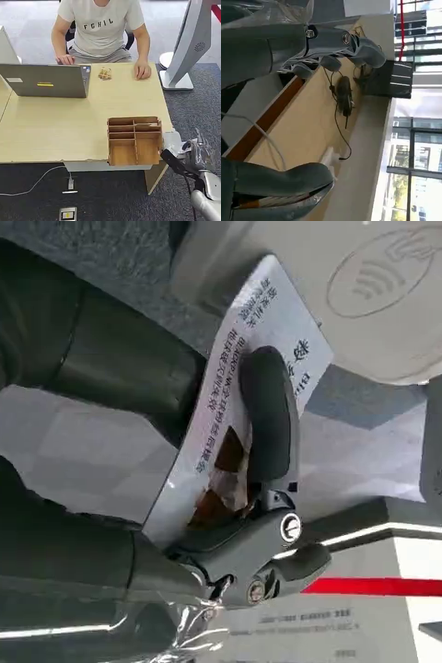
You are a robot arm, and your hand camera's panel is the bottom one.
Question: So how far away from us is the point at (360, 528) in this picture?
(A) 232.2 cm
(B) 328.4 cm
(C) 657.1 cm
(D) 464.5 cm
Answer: B

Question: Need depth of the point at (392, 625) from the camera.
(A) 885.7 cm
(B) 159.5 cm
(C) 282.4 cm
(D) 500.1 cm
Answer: C

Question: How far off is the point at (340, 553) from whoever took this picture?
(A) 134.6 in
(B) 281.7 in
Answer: A

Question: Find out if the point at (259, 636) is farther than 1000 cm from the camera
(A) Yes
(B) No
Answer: B

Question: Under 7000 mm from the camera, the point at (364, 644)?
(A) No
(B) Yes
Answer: B

